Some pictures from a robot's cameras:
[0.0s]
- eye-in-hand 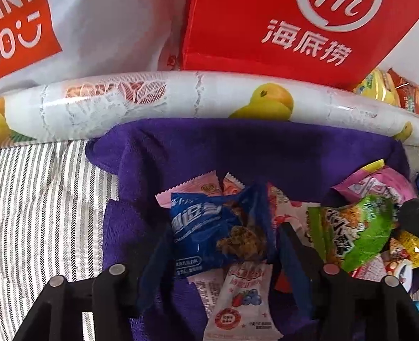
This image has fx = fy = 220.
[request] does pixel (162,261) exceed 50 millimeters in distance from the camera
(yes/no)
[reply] Yes.
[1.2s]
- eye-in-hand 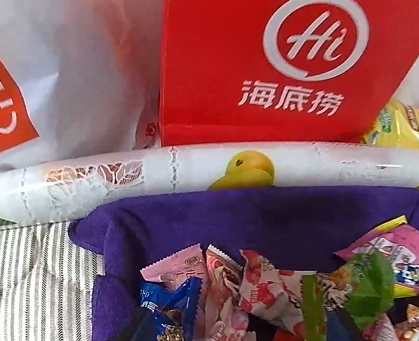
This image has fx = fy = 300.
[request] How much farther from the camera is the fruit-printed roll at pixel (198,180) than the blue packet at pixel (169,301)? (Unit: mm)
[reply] 63 millimeters.
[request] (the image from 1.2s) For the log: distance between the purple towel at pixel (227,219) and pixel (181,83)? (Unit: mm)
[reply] 118 millimeters.
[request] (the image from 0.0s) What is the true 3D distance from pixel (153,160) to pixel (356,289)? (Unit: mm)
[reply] 147 millimeters.
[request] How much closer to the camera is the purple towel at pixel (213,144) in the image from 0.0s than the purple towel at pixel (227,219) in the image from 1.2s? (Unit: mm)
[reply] 67 millimeters.
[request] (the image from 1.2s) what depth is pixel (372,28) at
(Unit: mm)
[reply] 191 millimeters.
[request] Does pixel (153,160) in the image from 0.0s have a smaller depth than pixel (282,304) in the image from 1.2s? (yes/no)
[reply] Yes.
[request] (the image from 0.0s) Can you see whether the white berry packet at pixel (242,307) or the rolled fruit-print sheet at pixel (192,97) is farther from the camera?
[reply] The rolled fruit-print sheet.
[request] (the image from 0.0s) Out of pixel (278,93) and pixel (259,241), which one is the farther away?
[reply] Pixel (278,93).
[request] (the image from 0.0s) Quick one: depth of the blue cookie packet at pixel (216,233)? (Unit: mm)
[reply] 108 millimeters.
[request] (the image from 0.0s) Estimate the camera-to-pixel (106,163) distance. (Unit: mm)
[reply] 162 millimeters.
